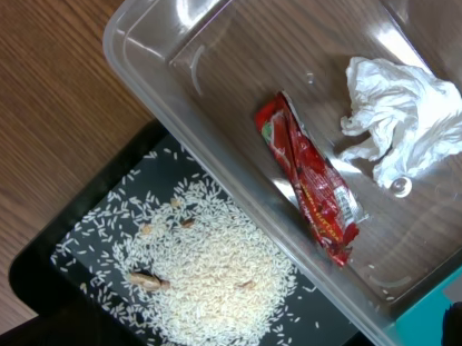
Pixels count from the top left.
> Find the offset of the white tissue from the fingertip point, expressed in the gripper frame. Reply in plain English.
Go 98 millimetres to the right, 9 millimetres up and 173 millimetres forward.
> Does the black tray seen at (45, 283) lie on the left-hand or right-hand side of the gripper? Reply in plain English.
Left for the black tray.
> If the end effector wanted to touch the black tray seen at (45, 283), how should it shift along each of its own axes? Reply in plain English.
In the end effector's own frame, reaching the black tray seen at (45, 283) takes a move of 189 millimetres to the left, 128 millimetres down and 160 millimetres forward.
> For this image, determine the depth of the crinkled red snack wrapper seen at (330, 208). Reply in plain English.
290 millimetres or so.
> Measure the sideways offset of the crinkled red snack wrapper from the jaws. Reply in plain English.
45 millimetres to the right, approximately.
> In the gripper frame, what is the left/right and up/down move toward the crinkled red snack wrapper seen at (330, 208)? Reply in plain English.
Aligning the claw with the crinkled red snack wrapper seen at (330, 208) in gripper coordinates takes 45 millimetres to the right and 69 millimetres down.
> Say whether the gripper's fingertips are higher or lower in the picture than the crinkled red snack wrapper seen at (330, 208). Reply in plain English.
The gripper's fingertips are lower in the picture.
